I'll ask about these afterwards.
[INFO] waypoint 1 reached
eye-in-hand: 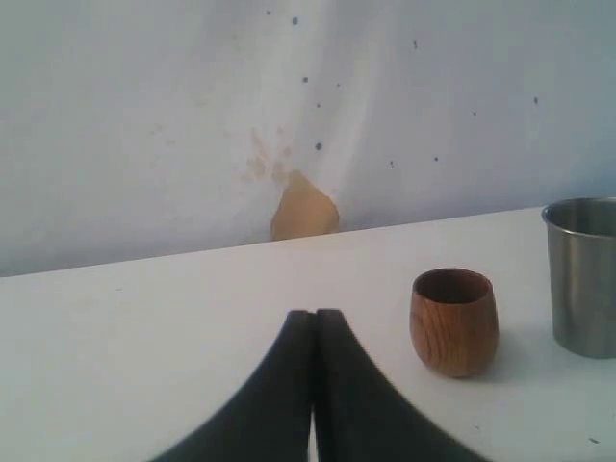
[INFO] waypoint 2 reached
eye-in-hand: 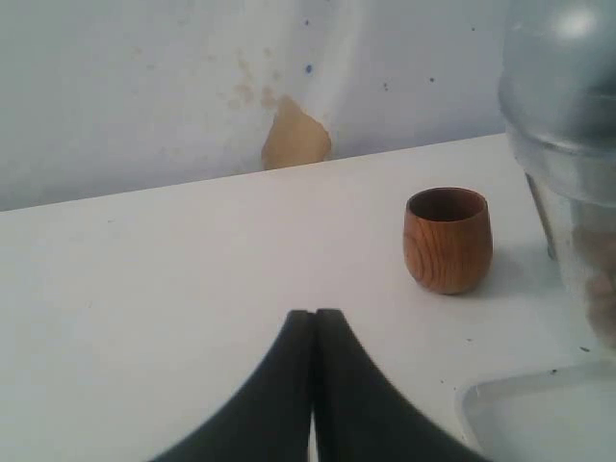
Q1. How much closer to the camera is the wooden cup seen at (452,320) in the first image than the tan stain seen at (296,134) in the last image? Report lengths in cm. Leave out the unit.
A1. 36.0

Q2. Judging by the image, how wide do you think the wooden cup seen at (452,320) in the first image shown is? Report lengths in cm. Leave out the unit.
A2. 7.2

